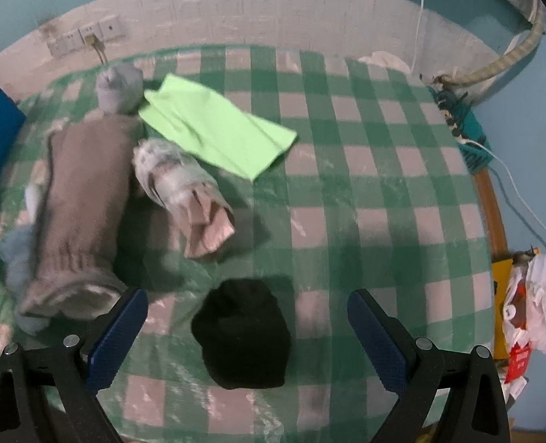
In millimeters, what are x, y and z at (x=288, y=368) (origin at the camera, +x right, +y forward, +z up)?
(13, 148, -100)

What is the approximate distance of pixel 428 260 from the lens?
186 millimetres

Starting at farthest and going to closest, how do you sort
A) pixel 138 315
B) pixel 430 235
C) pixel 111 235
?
pixel 430 235 > pixel 111 235 > pixel 138 315

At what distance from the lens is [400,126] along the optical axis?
0.785 ft

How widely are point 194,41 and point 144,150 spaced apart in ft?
2.20

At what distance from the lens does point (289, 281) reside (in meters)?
0.18

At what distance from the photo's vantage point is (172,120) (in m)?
0.22

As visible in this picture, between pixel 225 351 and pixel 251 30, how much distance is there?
0.77m

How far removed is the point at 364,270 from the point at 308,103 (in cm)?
17.9

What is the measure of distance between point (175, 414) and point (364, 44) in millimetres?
889

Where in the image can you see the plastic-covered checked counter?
(376,187)

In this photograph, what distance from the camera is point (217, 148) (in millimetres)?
212

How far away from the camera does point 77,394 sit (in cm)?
3.5

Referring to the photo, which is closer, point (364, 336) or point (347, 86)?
point (364, 336)

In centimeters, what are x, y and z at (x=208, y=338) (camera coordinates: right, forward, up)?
(-3.5, 12.5, -6.6)

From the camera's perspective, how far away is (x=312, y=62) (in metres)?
0.25

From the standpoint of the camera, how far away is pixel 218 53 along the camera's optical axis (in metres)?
0.24

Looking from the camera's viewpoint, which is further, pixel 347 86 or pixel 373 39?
pixel 373 39
